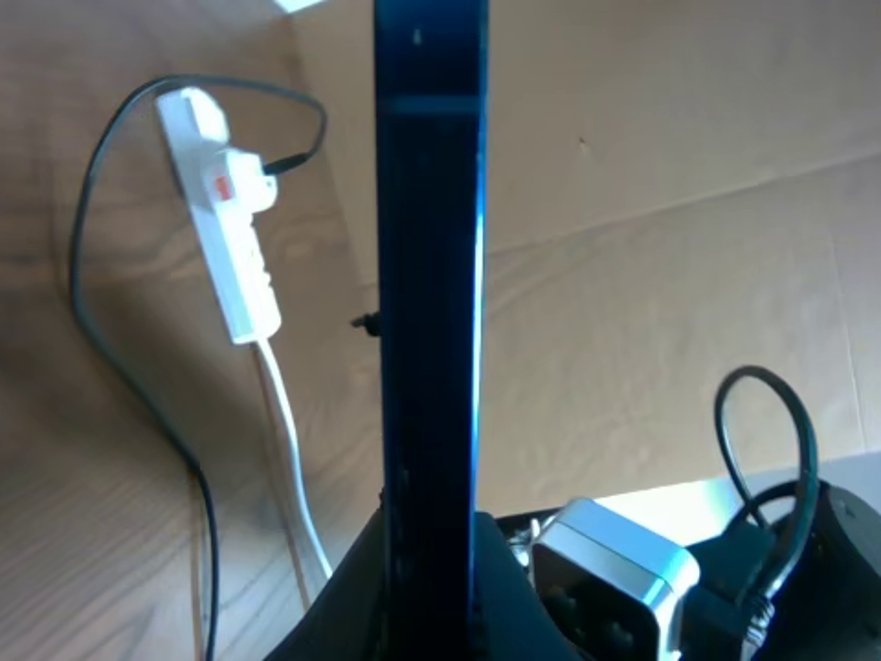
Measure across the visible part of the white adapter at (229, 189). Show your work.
Physical size ≈ 20.6 cm
Edges: (196, 89), (276, 329)
Size in pixels = √((276 - 196)² + (329 - 89)²) = 253 px
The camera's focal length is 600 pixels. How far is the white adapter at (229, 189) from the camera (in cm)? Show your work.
Depth = focal length · physical size / size in pixels = 600 · 20.6 / 253 = 48.9 cm
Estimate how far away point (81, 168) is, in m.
0.365
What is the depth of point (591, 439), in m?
0.931
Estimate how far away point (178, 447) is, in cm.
39.7
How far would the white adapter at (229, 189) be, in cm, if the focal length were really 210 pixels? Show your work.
Depth = focal length · physical size / size in pixels = 210 · 20.6 / 253 = 17.1 cm
